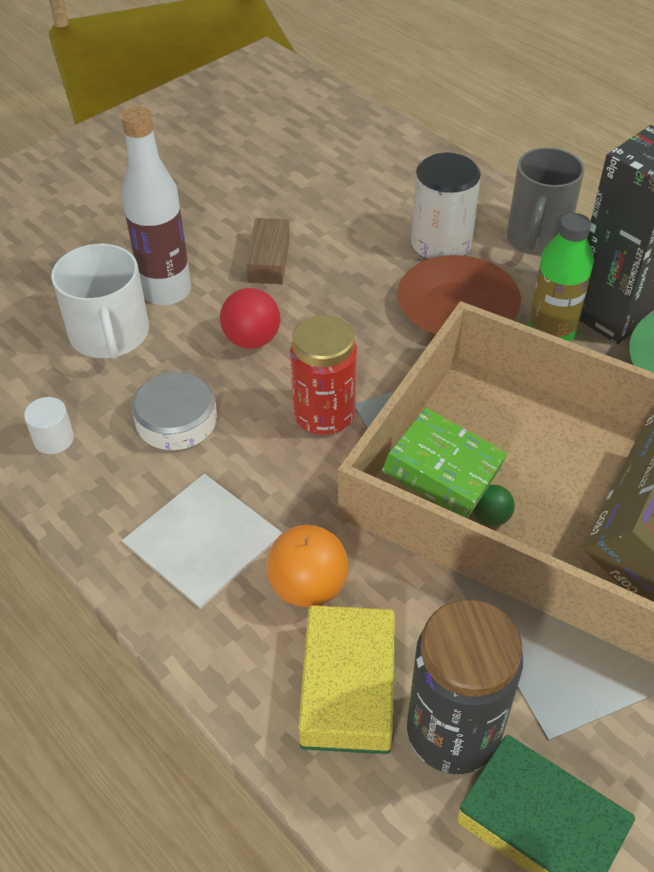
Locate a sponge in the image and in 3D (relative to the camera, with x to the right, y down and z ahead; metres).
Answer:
[542, 814], at (0.163, 0.285, 0.761)

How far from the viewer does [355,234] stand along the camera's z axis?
1.25m

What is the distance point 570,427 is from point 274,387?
315mm

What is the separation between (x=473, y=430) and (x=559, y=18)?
2.29 m

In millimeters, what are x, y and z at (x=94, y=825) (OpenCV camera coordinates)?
(-334, 558, 1445)

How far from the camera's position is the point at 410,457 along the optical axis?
919 millimetres

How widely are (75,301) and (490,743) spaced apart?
2.007 ft

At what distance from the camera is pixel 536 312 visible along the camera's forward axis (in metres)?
1.10

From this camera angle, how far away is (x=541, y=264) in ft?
3.50

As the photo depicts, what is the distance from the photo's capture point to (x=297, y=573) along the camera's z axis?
86.8 centimetres

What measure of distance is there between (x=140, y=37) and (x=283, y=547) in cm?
142.9

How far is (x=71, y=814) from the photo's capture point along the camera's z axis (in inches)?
57.31

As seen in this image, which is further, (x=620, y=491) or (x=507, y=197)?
(x=507, y=197)

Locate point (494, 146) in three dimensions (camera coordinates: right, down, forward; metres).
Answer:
(0.417, -0.722, 2.513)

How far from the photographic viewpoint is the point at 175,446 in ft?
3.36

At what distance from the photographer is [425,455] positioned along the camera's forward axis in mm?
925

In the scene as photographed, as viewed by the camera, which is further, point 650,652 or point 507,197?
point 507,197

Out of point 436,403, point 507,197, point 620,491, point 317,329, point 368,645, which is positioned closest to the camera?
point 368,645

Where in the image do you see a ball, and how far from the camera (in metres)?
(495, 506), 0.938 metres
